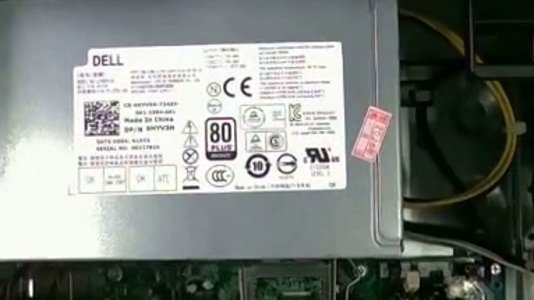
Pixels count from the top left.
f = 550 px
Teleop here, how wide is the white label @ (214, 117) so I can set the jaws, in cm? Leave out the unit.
4
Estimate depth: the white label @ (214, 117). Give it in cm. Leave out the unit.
16
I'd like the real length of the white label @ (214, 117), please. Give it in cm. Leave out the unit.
8
